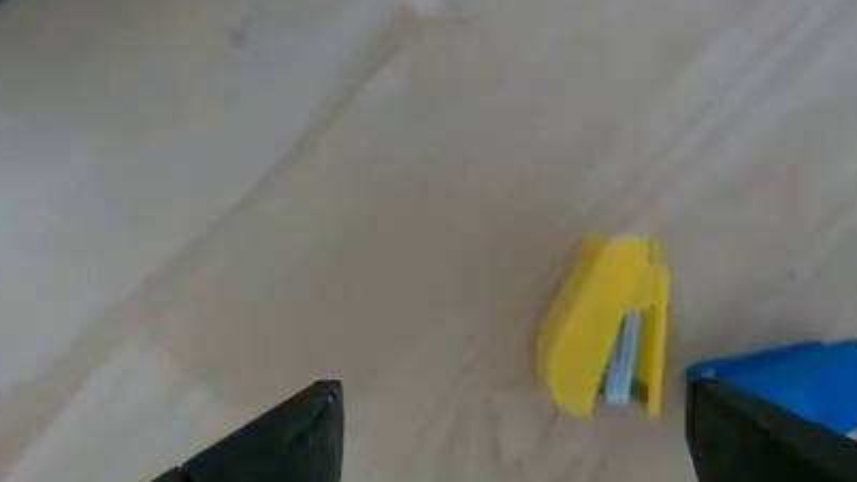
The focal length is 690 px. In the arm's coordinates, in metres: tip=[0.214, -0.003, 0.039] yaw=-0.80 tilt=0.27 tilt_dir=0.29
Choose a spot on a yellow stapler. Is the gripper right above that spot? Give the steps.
Yellow stapler: pixel (604, 329)
Where the gripper would land: (470, 343)
Offset right in the image ≈ 0.024 m
Offset up in the image ≈ 0.006 m
Image right, in the arm's axes = (cos(yaw), sin(yaw)) = (cos(-0.80), sin(-0.80)) = (0.697, -0.717)
Image up, in the arm's axes = (-sin(yaw), cos(yaw)) = (0.717, 0.697)
Move = offset right × image right + offset up × image up = 0.024 × (0.697, -0.717) + 0.006 × (0.717, 0.697) = (0.021, -0.013) m
Target = tip + move = (0.214, -0.003) + (0.021, -0.013) = (0.235, -0.016) m
Length of the move = √(0.021² + (-0.013)²) = 0.025 m
Lined up (within 0.02 m)? 0.025 ≥ 0.02, so no
